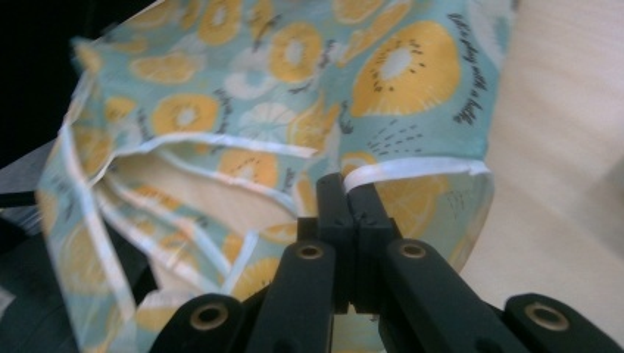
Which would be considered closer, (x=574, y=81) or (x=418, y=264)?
(x=418, y=264)

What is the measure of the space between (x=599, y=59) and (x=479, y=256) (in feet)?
0.471

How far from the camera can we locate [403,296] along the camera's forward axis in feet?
0.198

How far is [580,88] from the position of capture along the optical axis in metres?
0.183

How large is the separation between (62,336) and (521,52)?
1.234ft

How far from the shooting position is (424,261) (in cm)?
6.6

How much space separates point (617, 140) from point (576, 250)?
0.219ft

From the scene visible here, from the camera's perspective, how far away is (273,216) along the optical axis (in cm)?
19.3

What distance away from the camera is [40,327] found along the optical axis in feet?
0.784

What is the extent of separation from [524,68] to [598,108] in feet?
0.150

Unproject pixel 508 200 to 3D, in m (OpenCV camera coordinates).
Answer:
(0.102, 0.013, 0.164)

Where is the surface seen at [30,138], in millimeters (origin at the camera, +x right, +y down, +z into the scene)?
(-971, -128, 1096)

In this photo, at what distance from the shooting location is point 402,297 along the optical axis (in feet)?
0.198

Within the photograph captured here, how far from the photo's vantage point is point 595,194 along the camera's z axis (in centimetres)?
15.5

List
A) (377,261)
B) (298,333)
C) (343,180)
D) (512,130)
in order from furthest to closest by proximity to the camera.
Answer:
(512,130) → (343,180) → (377,261) → (298,333)

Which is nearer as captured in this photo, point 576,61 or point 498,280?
point 498,280

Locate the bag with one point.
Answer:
(295, 81)

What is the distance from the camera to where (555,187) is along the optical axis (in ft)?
0.529
